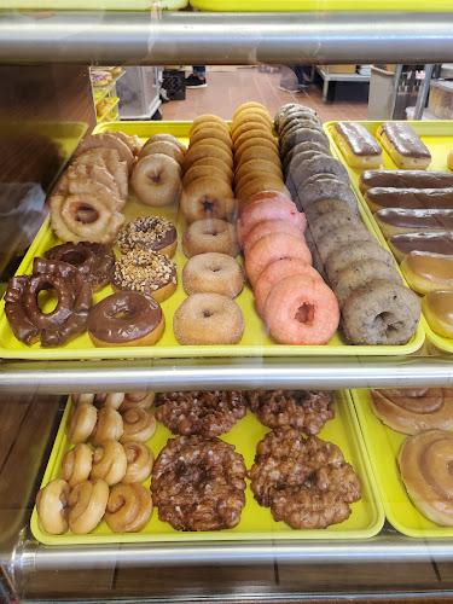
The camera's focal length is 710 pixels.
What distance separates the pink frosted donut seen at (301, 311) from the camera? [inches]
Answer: 30.1
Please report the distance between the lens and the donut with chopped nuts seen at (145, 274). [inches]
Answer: 33.4
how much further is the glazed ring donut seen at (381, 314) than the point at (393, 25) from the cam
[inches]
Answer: 7.2
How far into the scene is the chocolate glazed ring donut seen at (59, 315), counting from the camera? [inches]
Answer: 29.8
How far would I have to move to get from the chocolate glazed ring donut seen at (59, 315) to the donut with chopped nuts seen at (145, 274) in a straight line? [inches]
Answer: 5.1
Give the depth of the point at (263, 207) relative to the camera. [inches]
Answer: 34.6
